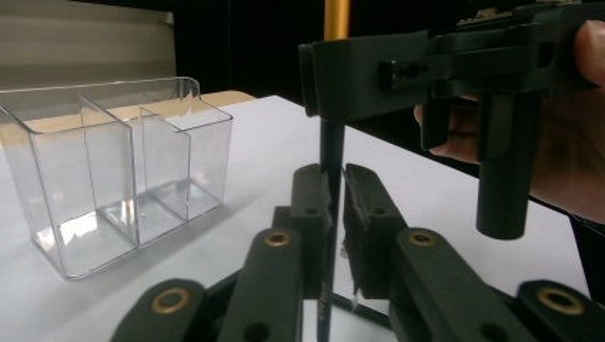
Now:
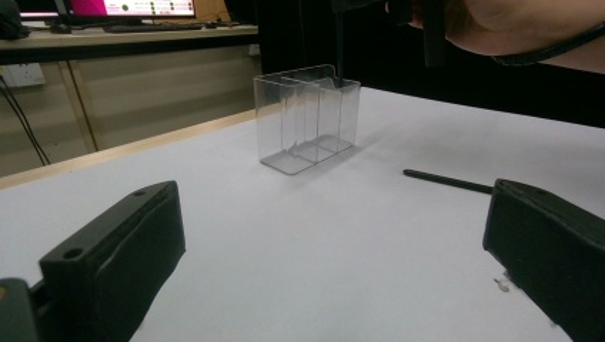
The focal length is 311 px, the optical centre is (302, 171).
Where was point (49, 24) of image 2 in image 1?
out of view
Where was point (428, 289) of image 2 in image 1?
out of view
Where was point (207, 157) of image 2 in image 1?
out of view
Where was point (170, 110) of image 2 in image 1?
[46, 73]
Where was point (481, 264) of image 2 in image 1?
out of view
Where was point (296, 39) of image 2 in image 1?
[220, 15]
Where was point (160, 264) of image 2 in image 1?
on the gripper
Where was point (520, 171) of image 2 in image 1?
hidden
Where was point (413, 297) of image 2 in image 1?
out of view
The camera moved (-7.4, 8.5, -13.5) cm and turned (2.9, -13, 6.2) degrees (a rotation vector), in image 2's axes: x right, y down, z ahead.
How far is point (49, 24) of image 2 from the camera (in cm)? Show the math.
Match in image 1: out of view, so can't triangulate
Depth: about 139.6 cm
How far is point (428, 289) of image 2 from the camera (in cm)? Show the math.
Match in image 1: out of view, so can't triangulate
Depth: about 20.7 cm
